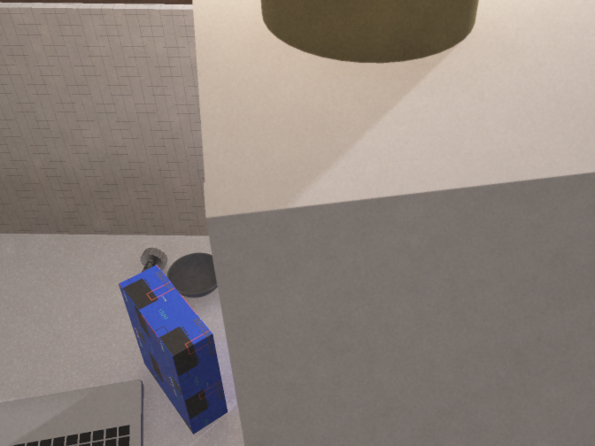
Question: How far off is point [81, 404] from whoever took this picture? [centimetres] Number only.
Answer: 103.5

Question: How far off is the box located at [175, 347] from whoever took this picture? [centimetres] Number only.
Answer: 87.5

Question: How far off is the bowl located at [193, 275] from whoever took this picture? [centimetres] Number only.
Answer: 123.8

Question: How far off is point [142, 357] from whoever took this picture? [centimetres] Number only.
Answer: 108.1

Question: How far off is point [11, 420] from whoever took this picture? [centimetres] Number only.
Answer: 101.9

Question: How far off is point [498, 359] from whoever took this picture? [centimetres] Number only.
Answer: 28.8

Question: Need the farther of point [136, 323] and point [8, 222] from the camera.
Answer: point [8, 222]

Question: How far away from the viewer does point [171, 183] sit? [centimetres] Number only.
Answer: 143.0

